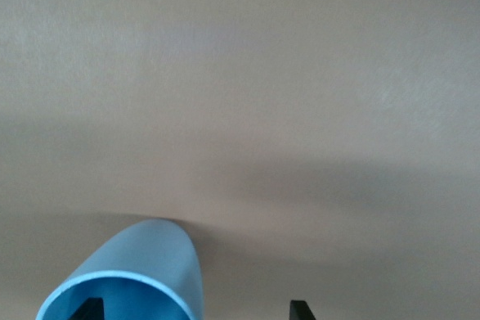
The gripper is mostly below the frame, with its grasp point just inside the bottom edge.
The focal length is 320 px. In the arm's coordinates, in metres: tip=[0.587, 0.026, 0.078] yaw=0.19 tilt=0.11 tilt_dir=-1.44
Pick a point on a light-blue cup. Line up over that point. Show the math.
Light-blue cup: pixel (145, 272)
Going straight down, the gripper lands at: (199, 307)
Gap right in the image ~ -0.023 m
Gap up in the image ~ 0.028 m
Image right, in the arm's axes = (cos(yaw), sin(yaw)) = (cos(0.19), sin(0.19)) = (0.982, 0.189)
Image up, in the arm's axes = (-sin(yaw), cos(yaw)) = (-0.189, 0.982)
Move = gap right * image right + gap up * image up = -0.023 * (0.982, 0.189) + 0.028 * (-0.189, 0.982) = (-0.028, 0.023) m
Target = tip + move = (0.587, 0.026) + (-0.028, 0.023) = (0.559, 0.049) m
Distance to move = sqrt((-0.028)**2 + 0.023**2) = 0.036 m
Lined up before the move (within 0.02 m)? 0.036 >= 0.02, so no
